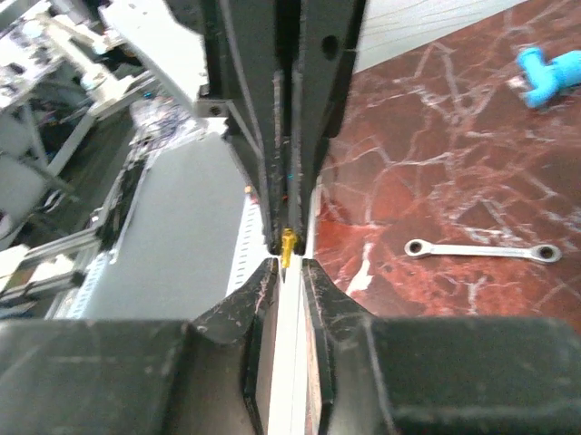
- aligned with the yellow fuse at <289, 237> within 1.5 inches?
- yes
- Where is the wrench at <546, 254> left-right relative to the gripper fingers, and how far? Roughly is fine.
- right: 9 inches
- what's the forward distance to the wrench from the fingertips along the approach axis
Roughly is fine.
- 4 inches
